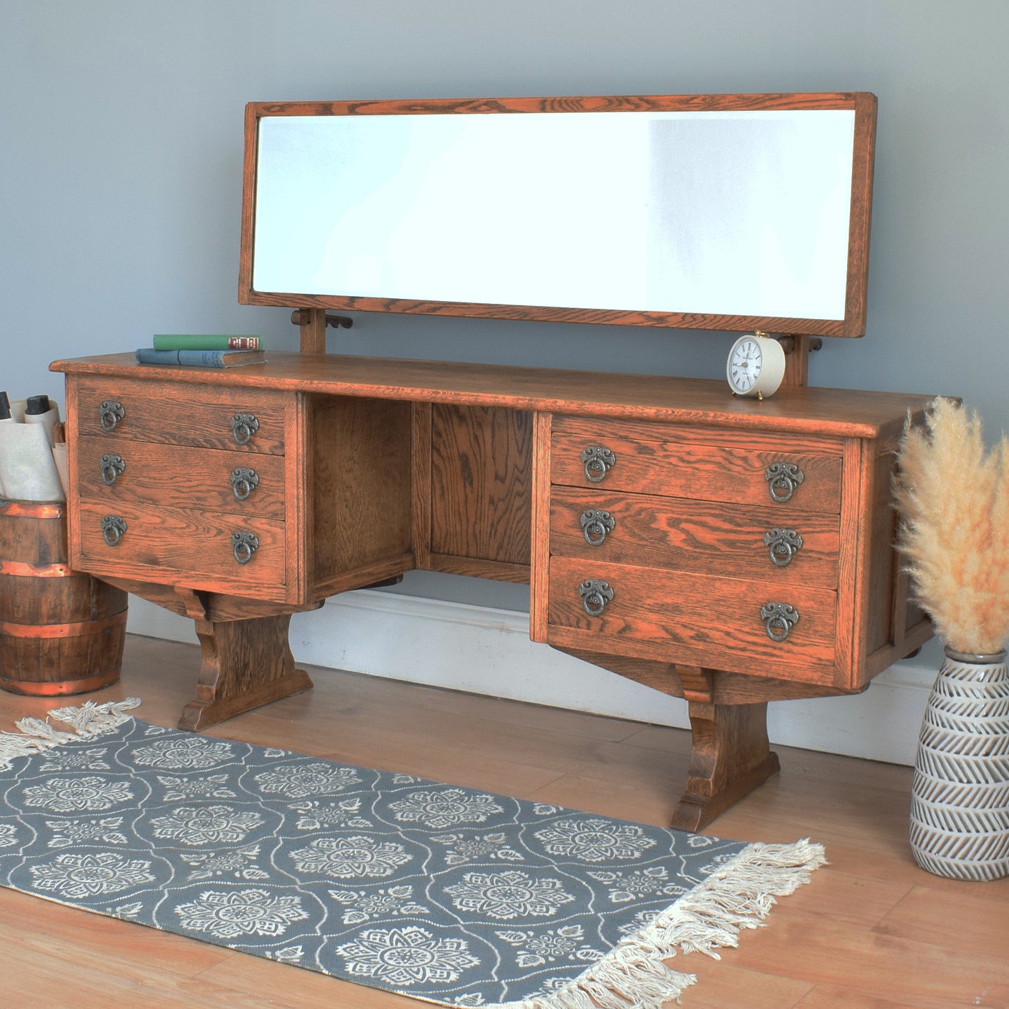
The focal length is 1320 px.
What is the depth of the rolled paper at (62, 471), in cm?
268.6
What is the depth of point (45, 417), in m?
2.758
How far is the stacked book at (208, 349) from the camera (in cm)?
251.8
